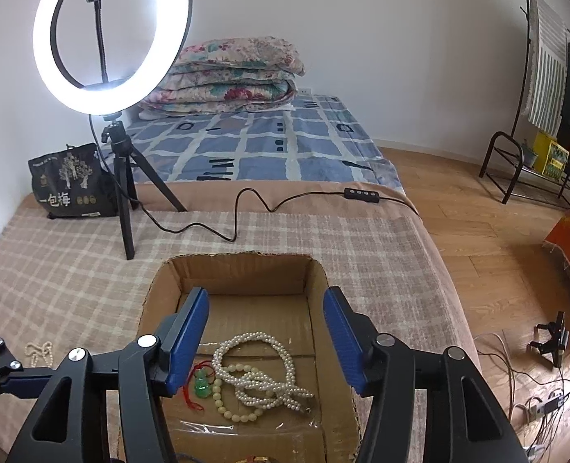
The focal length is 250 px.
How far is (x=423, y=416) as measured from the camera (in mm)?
175

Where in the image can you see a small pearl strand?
[40,353]

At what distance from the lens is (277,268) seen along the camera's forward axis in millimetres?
267

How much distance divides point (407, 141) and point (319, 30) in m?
0.902

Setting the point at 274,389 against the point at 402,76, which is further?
the point at 402,76

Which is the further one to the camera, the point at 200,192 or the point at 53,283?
the point at 200,192

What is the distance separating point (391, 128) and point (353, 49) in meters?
0.554

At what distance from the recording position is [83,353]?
0.057 m

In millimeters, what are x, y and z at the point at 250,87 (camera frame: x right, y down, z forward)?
(-128, -571, 881)

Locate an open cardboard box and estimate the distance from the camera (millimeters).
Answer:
[238,273], 269 millimeters

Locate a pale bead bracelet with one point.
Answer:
(237,415)

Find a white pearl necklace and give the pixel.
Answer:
(266, 376)

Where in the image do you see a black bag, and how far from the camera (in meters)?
[70, 188], 0.351 meters

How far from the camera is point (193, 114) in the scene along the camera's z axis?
92.3 cm

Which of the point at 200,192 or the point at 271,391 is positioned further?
the point at 200,192

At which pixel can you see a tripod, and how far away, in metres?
(121, 148), 0.286 metres

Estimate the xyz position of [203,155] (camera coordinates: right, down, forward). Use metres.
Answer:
(-0.212, -0.200, 0.619)

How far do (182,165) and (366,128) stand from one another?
1257 millimetres

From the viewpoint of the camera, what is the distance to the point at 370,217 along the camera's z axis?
1.353ft

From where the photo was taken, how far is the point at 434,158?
145.9 cm

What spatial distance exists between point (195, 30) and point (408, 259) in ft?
4.975

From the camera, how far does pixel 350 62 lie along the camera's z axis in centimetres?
117.3

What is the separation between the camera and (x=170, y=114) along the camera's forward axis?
0.909 m
